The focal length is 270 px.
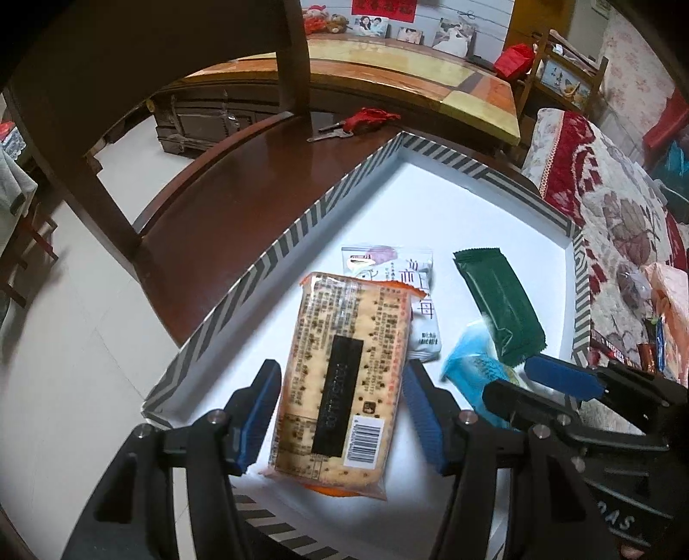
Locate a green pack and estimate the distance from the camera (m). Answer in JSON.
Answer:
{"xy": [500, 302], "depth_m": 0.167}

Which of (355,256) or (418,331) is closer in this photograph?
(418,331)

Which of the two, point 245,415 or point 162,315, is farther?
point 162,315

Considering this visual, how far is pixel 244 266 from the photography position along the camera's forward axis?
19.5 cm

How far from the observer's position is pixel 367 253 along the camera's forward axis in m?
0.171

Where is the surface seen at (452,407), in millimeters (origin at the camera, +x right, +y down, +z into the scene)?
(38, 38, 80)

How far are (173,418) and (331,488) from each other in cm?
9.8

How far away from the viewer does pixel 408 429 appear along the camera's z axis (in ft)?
0.447

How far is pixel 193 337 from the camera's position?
0.404 ft

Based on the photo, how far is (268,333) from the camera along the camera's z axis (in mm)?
162

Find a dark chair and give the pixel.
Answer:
[86, 108]

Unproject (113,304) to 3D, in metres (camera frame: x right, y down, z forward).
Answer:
(-0.765, 0.024, 0.646)

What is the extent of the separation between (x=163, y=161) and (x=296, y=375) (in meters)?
1.400

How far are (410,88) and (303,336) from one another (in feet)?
1.681

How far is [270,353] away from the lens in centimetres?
15.6

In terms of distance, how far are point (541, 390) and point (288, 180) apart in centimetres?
29.0

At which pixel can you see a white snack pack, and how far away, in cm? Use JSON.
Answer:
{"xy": [425, 330], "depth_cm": 14.8}

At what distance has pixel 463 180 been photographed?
23.5cm

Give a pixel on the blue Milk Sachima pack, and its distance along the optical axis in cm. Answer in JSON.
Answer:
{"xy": [470, 371], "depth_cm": 13.2}

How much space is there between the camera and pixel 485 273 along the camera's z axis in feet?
0.591

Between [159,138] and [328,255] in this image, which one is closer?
[328,255]

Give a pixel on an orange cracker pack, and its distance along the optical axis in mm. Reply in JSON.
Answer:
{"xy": [345, 379], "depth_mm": 119}
